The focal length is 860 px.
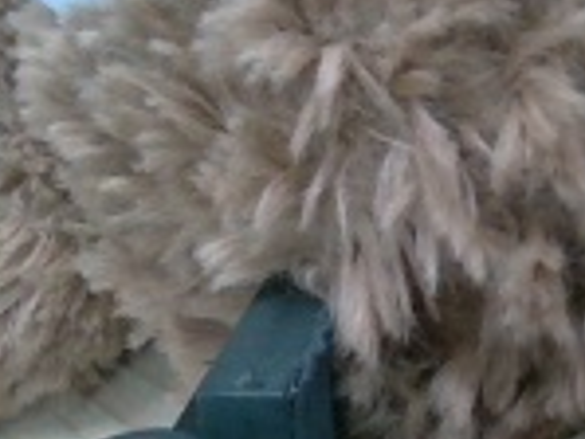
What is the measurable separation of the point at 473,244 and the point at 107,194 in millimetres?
42

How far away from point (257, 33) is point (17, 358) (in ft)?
0.320

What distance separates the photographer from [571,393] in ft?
0.239

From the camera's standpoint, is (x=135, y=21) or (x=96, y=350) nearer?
(x=135, y=21)

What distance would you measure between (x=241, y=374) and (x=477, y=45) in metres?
0.035

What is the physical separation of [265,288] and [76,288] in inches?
3.20

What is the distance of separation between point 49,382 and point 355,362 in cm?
10.4

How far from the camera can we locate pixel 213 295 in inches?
3.70

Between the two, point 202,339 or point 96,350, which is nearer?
point 202,339

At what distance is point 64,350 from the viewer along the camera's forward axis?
16.7 cm

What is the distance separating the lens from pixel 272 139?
0.082 metres

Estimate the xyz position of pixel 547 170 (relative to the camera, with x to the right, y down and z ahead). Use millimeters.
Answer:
(22, -4, 70)

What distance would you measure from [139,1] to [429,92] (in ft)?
0.109

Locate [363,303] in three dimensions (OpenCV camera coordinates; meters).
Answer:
(0.007, 0.008, 0.079)

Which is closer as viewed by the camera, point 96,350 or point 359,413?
point 359,413

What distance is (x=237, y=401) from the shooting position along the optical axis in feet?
0.237

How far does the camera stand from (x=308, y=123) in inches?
3.09

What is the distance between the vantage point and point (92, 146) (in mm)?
96

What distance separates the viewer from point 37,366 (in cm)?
16.5

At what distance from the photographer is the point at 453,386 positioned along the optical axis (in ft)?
0.250

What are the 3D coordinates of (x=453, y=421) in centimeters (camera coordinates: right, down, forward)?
(1.5, 1.9, 7.6)
